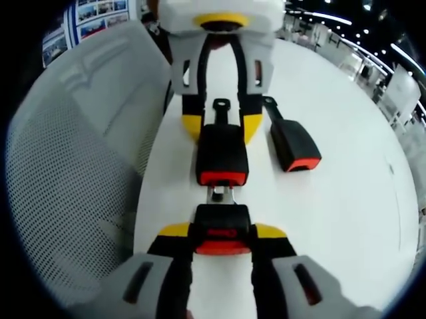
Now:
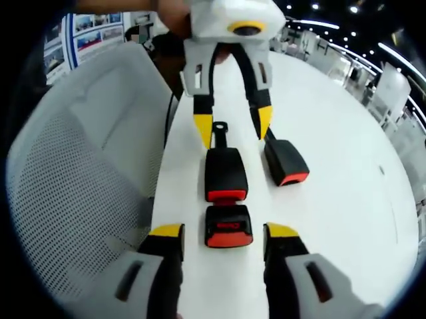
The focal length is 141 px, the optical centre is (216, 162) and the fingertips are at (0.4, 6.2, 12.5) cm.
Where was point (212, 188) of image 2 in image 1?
[207, 168]
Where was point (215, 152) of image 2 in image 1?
[213, 130]
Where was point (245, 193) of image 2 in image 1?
[245, 177]
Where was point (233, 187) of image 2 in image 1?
[231, 169]
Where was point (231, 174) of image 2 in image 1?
[230, 155]
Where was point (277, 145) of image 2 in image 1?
[286, 126]
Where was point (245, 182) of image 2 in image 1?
[246, 165]
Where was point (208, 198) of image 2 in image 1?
[201, 181]
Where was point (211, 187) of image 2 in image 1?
[206, 167]
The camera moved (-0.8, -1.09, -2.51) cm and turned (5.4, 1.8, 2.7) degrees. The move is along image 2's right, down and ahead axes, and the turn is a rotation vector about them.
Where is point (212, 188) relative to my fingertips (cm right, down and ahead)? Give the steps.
Same point in image 1: (207, 168)
Lens distortion: small
With the camera's turn undone = (207, 168) rotated by (-5.4, -1.8, -2.7) degrees = (203, 182)
Shift in x = 203 − 212 = -9 px, too small to triangulate
Depth by eye ≈ 14.9 cm
Right of the camera = (x − centre x) × depth / focal length = (212 − 216) × 14.9 / 141 = -0.4 cm
Down from the camera = (y − centre y) × depth / focal length = (188 − 162) × 14.9 / 141 = 2.7 cm
From the fingertips = (right, down, depth) − fingertips = (-0.4, 2.7, 14.9) − (0.4, 6.2, 12.5) = (-0.8, -3.5, 2.4) cm
Would the fingertips close on that exact spot? no
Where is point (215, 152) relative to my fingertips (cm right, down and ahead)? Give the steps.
Same point in image 1: (213, 130)
Lens distortion: small
With the camera's turn undone = (213, 130) rotated by (-5.4, -1.8, -2.7) degrees = (207, 144)
Shift in x = 207 − 215 = -8 px, too small to triangulate
Depth by eye ≈ 18.5 cm
Right of the camera = (x − centre x) × depth / focal length = (215 − 216) × 18.5 / 141 = -0.1 cm
Down from the camera = (y − centre y) × depth / focal length = (152 − 162) × 18.5 / 141 = -1.3 cm
From the fingertips = (right, down, depth) − fingertips = (-0.1, -1.3, 18.5) − (0.4, 6.2, 12.5) = (-0.5, -7.5, 6.0) cm
Would the fingertips close on that exact spot? no
